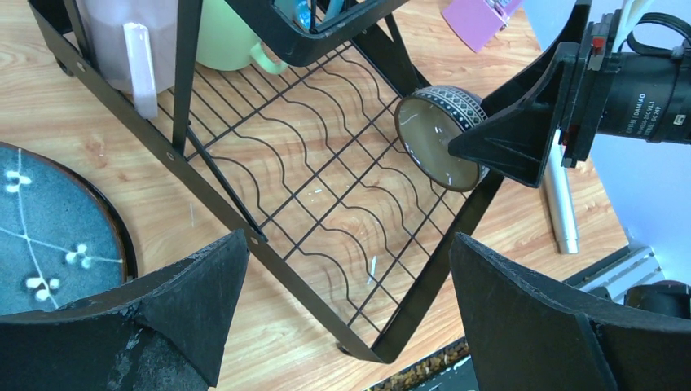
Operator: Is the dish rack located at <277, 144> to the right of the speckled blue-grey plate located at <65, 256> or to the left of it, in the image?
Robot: Right.
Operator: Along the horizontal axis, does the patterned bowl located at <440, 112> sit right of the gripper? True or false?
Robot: True.
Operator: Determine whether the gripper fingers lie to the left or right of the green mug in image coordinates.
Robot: Right.
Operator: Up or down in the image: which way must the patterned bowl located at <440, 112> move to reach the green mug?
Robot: Up.
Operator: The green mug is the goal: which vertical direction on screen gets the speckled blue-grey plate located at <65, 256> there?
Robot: Up.
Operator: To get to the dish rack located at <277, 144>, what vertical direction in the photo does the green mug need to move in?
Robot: Down.
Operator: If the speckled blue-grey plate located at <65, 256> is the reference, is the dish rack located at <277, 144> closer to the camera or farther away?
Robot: Farther.
